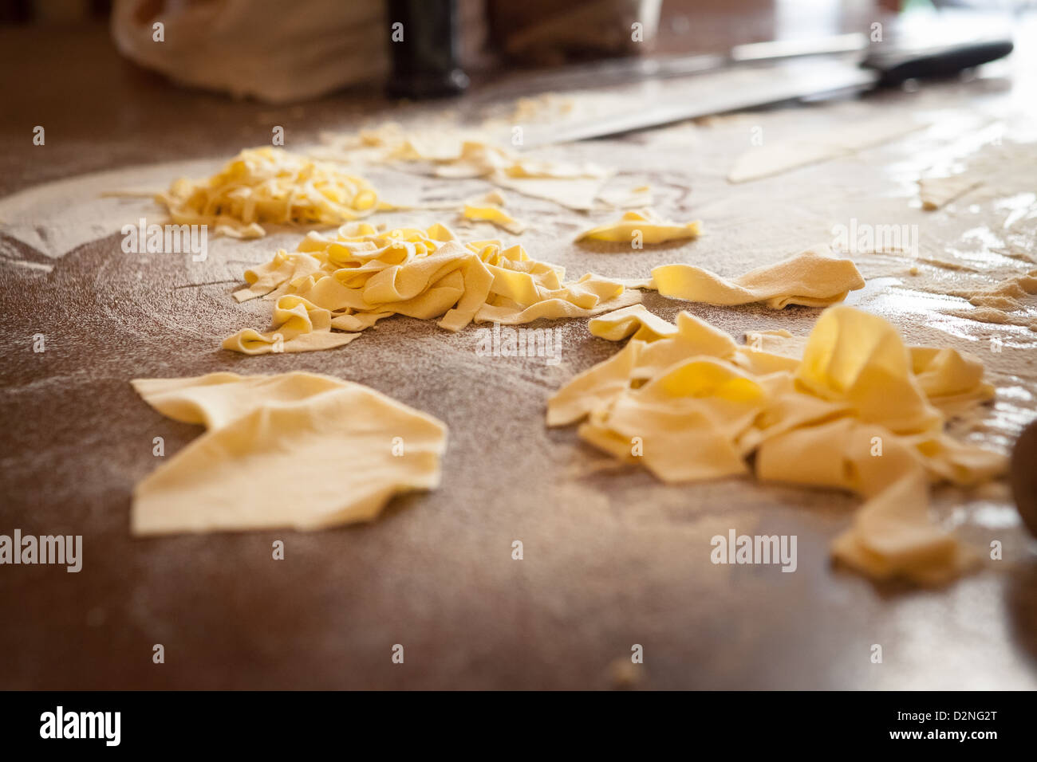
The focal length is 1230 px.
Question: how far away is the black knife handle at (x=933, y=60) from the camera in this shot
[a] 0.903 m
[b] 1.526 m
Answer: a

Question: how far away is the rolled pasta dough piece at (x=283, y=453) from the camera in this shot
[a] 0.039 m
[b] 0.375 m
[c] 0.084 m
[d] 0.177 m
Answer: b

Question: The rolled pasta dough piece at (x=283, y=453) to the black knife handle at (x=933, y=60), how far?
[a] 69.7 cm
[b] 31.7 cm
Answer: a

